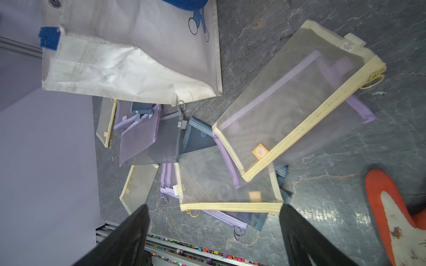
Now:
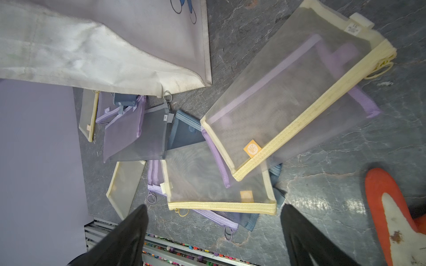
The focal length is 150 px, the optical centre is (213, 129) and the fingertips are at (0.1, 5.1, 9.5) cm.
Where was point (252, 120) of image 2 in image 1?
[259, 126]
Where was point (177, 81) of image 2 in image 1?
[191, 91]
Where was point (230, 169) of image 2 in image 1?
[240, 170]
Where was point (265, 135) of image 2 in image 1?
[272, 139]
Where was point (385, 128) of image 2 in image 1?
[381, 132]
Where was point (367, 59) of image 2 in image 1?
[361, 72]
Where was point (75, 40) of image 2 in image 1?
[114, 59]
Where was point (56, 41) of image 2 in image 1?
[100, 61]
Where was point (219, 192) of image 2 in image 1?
[229, 193]
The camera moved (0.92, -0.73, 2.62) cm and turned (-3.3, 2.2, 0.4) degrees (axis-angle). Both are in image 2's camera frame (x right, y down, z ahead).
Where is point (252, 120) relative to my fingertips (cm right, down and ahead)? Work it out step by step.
Same point in image 1: (259, 126)
Lens distortion: small
With the camera's turn undone = (259, 126) rotated by (3.3, -2.2, -0.4) degrees = (253, 117)
Parallax in y = 117 - 120 = -3 px, too small to triangulate
Estimated depth ≈ 23.0 cm
Right of the camera ≈ 5.9 cm
Down from the camera ≈ -1.2 cm
From the fingertips = (right, down, depth) - fingertips = (5.9, -1.2, 23.0) - (0.1, 5.1, 9.5) = (5.8, -6.3, 13.5) cm
Between the fingers? no
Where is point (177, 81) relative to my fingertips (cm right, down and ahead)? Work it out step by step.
Same point in image 1: (191, 91)
Lens distortion: small
With the camera's turn undone = (191, 91) rotated by (3.3, -2.2, -0.4) degrees = (184, 82)
Parallax in x = 184 - 177 = 7 px, too small to triangulate
Estimated depth ≈ 30.6 cm
Right of the camera ≈ -7.5 cm
Down from the camera ≈ -9.2 cm
From the fingertips = (right, down, depth) - fingertips = (-7.5, -9.2, 30.6) - (0.1, 5.1, 9.5) = (-7.6, -14.3, 21.1) cm
Between the fingers? no
